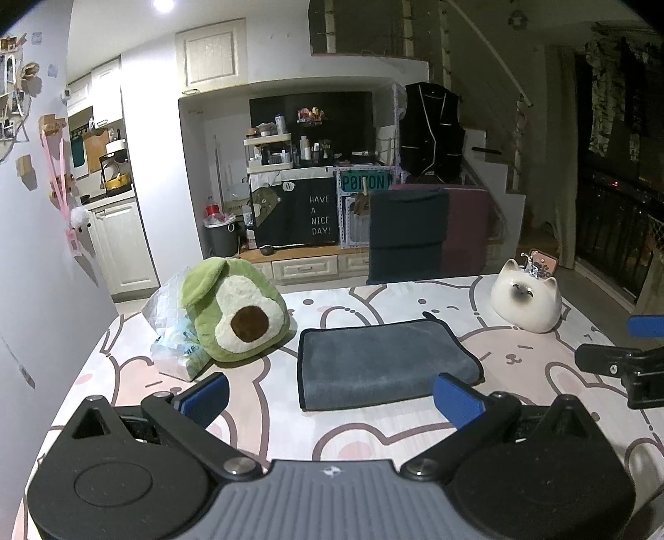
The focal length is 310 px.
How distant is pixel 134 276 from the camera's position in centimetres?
217.2

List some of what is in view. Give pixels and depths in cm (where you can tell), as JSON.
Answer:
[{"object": "clear plastic bag", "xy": [174, 341]}, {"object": "pink bunny cloth", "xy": [374, 432], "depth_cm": 40.6}, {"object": "white ceramic cat", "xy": [527, 297], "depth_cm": 54.4}, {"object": "grey towel", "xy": [384, 362], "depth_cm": 51.3}, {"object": "dark chair", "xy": [409, 237], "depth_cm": 133.8}, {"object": "green avocado plush", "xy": [235, 310], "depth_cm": 51.5}]

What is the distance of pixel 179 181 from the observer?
5.966ft

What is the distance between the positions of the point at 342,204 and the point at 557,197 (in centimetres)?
215.7

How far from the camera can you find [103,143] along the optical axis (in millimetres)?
1872

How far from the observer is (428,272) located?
146.3 cm

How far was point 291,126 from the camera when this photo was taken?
75.06 inches

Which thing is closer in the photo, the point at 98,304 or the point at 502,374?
the point at 502,374

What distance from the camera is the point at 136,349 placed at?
1.880 feet

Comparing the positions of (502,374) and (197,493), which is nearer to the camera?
(197,493)

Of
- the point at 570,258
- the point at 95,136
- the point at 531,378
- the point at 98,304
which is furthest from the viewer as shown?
the point at 570,258

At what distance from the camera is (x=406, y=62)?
1.521 meters

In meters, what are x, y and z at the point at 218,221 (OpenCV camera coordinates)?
(-0.828, -0.603, 2.119)

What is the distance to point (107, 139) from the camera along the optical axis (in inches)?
73.19

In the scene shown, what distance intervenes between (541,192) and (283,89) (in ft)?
8.470

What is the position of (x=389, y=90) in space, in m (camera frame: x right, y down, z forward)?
(0.402, -1.451, 1.730)

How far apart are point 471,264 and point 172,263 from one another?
2.266 m

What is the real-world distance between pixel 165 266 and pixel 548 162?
3.599 m
